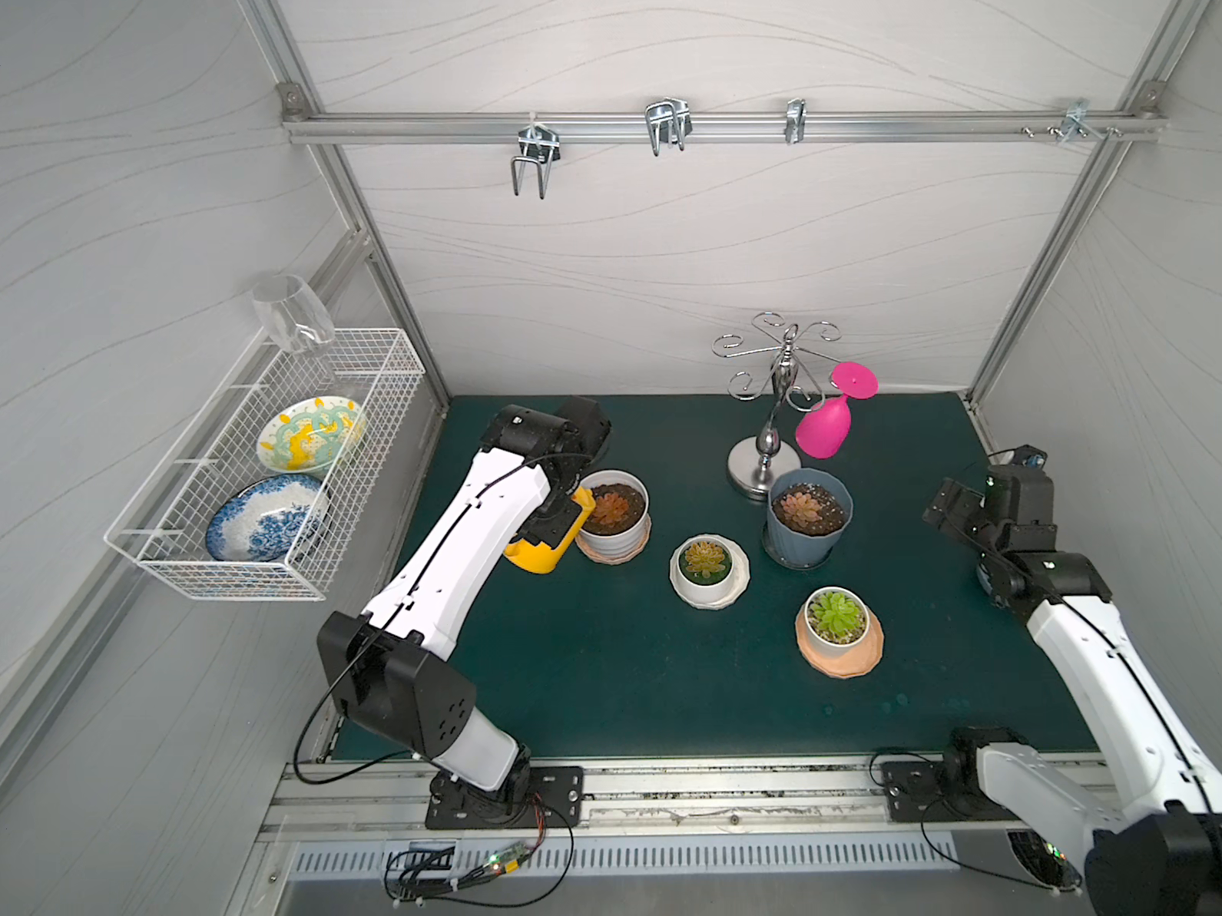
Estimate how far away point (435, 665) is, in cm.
41.9
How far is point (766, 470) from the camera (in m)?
1.105
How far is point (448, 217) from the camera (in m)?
0.954
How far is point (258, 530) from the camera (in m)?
0.634
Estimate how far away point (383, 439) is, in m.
0.719
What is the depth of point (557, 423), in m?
0.544
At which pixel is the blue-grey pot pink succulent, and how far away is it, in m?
(809, 508), 0.931 m
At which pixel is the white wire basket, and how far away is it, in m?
(260, 498), 0.634 m
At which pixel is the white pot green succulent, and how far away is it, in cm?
(836, 620), 80.5 cm
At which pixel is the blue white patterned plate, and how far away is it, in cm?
(269, 519), 64.4 cm
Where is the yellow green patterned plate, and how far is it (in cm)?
(312, 433), 72.3 cm
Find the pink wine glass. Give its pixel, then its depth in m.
(824, 430), 0.965 m
